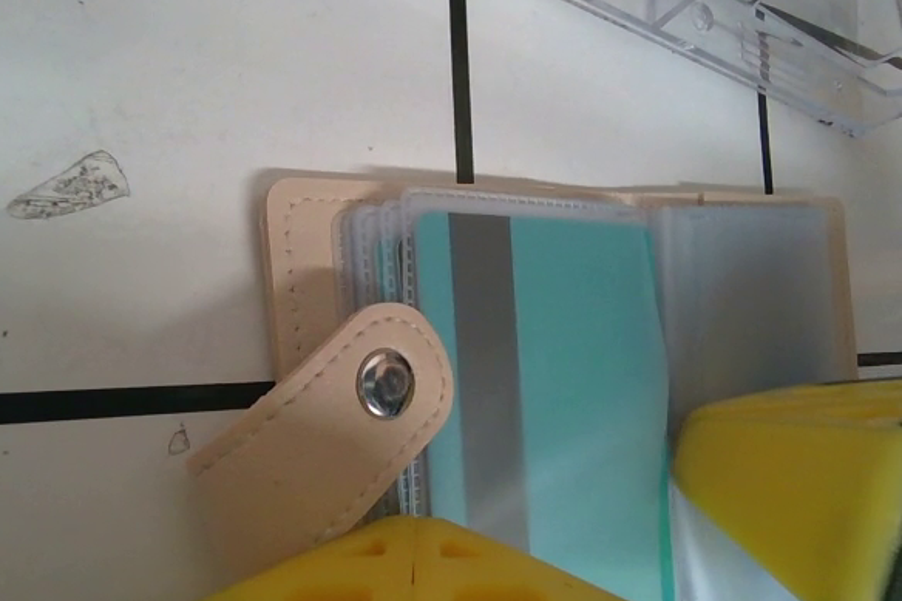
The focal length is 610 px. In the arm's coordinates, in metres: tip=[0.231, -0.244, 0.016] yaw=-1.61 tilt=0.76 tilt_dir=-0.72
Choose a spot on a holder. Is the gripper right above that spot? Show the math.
Holder: at (756, 298)
Where the gripper would land: (384, 534)
Offset right in the picture ~ 0.094 m
Offset up in the picture ~ 0.046 m
Picture right, in the arm's axes = (cos(yaw), sin(yaw)) = (cos(-1.61), sin(-1.61)) = (-0.039, -0.999)
Picture up, in the arm's axes = (-sin(yaw), cos(yaw)) = (0.999, -0.039)
Move = offset right * picture right + offset up * picture up = 0.094 * (-0.039, -0.999) + 0.046 * (0.999, -0.039) = (0.042, -0.096) m
Goal = tip + move = (0.231, -0.244) + (0.042, -0.096) = (0.273, -0.340) m
Distance to move = sqrt(0.042**2 + (-0.096)**2) = 0.105 m
Lined up (within 0.02 m)? 0.105 >= 0.02, so no
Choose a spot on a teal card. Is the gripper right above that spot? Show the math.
Teal card: at (562, 370)
Where the gripper would land: (384, 534)
Offset right in the picture ~ 0.030 m
Offset up in the picture ~ 0.028 m
Picture right, in the arm's axes = (cos(yaw), sin(yaw)) = (cos(-1.61), sin(-1.61)) = (-0.039, -0.999)
Picture up, in the arm's axes = (-sin(yaw), cos(yaw)) = (0.999, -0.039)
Move = offset right * picture right + offset up * picture up = 0.030 * (-0.039, -0.999) + 0.028 * (0.999, -0.039) = (0.027, -0.031) m
Goal = tip + move = (0.231, -0.244) + (0.027, -0.031) = (0.258, -0.275) m
Distance to move = sqrt(0.027**2 + (-0.031)**2) = 0.041 m
Lined up (within 0.02 m)? 0.041 >= 0.02, so no
